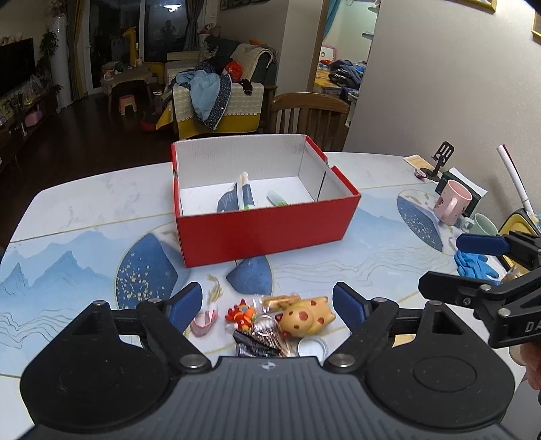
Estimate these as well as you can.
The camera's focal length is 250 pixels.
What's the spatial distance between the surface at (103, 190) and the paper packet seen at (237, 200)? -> approx. 12.7 in
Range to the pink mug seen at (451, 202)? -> approx. 19.2 in
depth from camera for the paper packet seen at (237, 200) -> approx. 16.9 in
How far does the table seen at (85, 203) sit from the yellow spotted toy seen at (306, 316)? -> approx. 19.5 in
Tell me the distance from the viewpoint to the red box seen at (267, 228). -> approx. 14.2 in
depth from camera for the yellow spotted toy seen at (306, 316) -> approx. 11.2 in
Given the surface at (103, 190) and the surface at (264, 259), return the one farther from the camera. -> the surface at (103, 190)
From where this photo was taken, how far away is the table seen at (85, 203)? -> approx. 17.5 in
